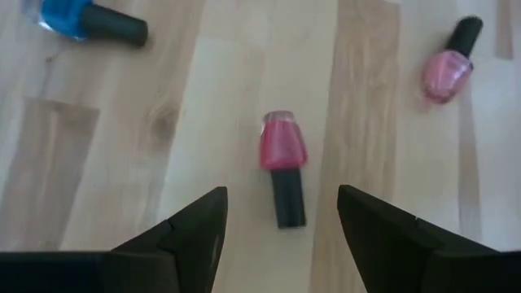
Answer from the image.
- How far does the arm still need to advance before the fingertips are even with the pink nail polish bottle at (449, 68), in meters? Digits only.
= 0.086
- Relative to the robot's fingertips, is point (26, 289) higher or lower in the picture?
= Lower.
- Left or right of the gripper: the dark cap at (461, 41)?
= right
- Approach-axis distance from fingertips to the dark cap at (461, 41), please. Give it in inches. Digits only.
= 3.8
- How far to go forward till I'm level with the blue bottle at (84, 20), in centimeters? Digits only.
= 6.8
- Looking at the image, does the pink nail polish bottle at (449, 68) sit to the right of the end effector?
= Yes.
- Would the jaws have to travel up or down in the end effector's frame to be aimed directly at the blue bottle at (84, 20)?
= up
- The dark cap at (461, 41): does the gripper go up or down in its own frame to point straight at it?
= up
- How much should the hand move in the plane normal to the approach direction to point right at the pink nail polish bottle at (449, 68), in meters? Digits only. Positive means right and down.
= 0.115, -0.046
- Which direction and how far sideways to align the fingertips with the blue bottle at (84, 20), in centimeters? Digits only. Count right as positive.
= -11.2
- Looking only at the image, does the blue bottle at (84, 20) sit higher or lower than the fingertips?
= Higher.
